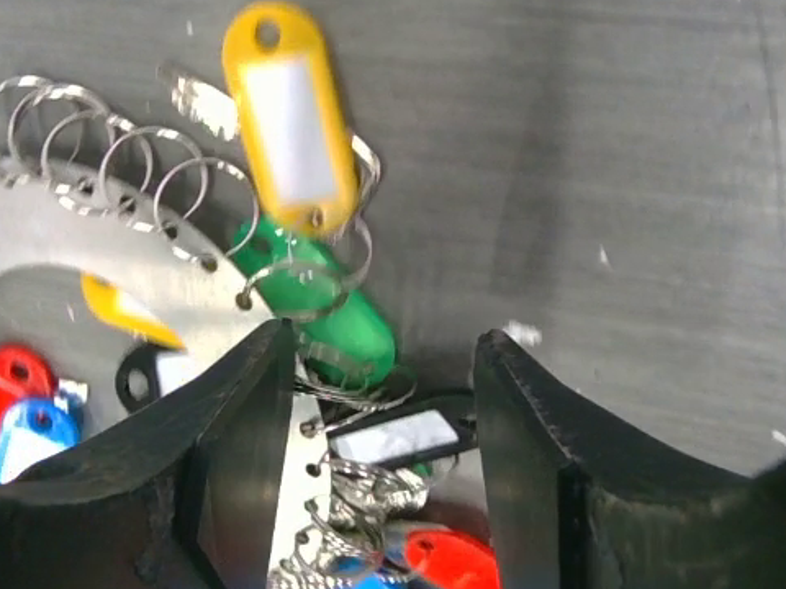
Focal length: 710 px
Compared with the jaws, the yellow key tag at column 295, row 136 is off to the left.
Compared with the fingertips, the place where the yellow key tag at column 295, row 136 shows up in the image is higher.
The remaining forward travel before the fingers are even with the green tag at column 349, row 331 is 10 millimetres.
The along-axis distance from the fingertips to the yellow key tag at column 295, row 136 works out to 30 millimetres.
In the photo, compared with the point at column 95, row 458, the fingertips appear higher.
